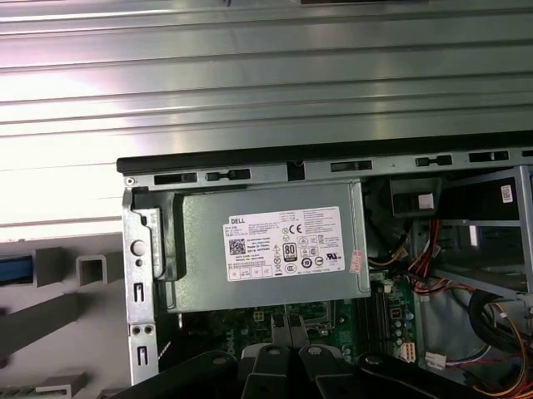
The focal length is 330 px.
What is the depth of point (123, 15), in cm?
38.3
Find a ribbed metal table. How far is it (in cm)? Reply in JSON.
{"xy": [250, 76], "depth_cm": 38.3}
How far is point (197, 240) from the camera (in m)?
0.214
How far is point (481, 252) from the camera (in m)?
0.358
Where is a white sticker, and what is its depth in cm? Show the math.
Position in the image: (266, 250)
Edge pixels: (225, 249), (342, 238)
Size in the image = sqrt((342 - 225)^2 + (249 - 238)^2) = 118 px
Actual size ≈ 7.7 cm
Distance = focal length * actual size / size in the image = 330 * 7.7 / 118 = 21.5 cm
